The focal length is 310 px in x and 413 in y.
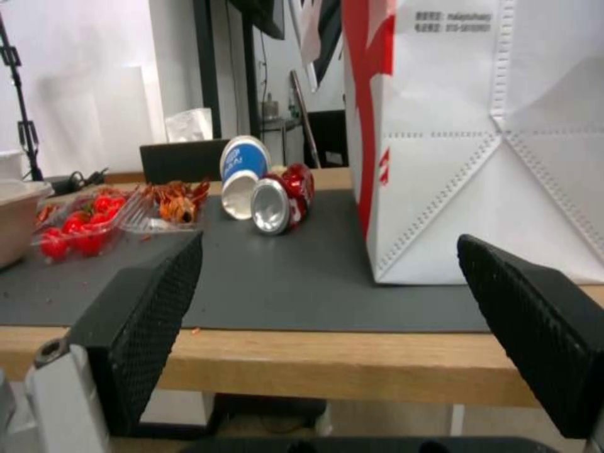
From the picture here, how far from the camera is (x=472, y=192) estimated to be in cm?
23.4

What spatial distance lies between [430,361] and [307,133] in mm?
2515

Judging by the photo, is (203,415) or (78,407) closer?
(78,407)

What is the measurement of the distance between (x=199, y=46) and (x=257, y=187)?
0.721 m

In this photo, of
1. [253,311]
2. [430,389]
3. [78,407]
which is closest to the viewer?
[78,407]

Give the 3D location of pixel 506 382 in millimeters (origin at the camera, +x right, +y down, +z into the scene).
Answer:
(113, 66, 169)

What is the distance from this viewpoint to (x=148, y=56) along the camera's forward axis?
2.718ft

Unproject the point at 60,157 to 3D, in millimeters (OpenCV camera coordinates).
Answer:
(-739, -156, 923)

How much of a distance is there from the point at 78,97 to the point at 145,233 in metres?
0.683

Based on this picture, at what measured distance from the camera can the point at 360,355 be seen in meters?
0.189

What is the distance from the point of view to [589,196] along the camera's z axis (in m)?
0.218

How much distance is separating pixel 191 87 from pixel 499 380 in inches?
42.08

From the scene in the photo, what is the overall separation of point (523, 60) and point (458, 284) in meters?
0.132

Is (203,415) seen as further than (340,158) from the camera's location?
No

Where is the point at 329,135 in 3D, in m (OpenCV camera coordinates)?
(0.237, -0.594, 2.679)

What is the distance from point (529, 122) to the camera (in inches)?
8.67

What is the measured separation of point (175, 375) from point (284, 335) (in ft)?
0.245

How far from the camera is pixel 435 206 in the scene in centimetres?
23.9

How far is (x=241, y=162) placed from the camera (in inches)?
19.17

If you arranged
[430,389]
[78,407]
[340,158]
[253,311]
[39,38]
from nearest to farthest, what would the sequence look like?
1. [78,407]
2. [430,389]
3. [253,311]
4. [39,38]
5. [340,158]

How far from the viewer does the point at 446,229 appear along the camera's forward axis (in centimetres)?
24.1

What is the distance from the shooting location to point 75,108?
885mm

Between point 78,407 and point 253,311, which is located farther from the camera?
point 253,311
